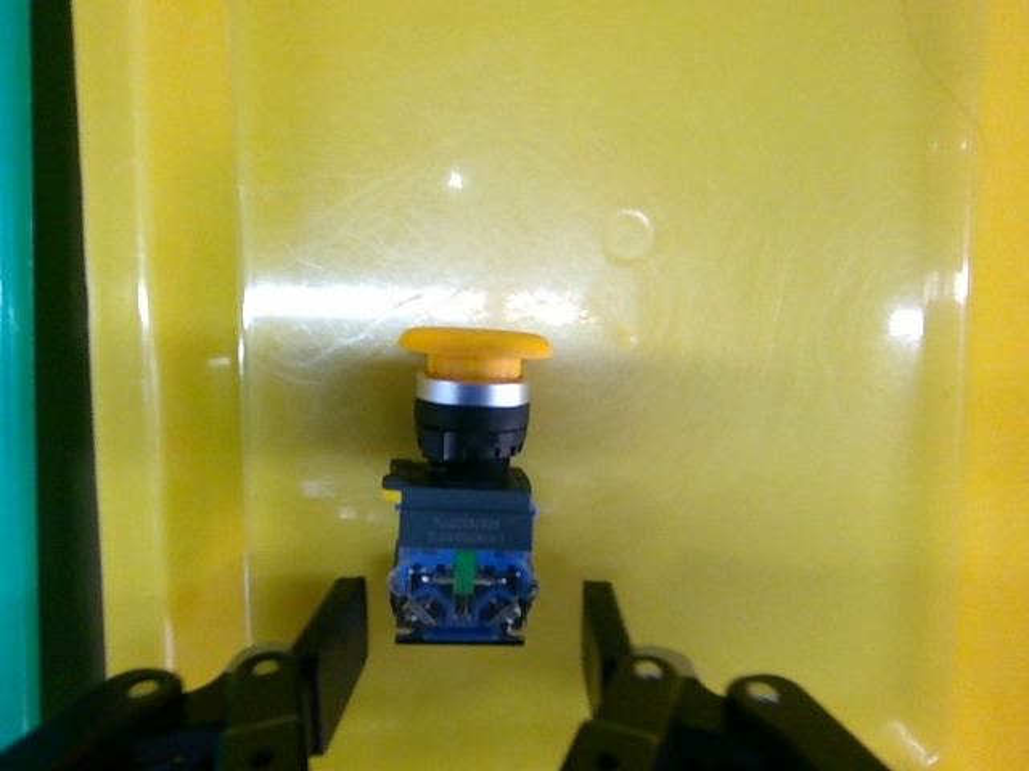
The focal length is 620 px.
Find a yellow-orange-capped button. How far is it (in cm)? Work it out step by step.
Location: (462, 354)
Edges: (414, 352), (540, 358)
Apparent size = √((540 - 414)² + (358 - 352)²) = 126 px
Real size ≈ 3.2 cm
Depth = focal length × real size / apparent size = 620 × 3.2 / 126 = 15.7 cm
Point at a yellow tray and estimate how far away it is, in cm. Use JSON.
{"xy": [716, 196], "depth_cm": 18.2}
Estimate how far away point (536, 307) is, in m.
0.18
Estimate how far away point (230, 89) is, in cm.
16.3
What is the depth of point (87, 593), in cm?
16.1
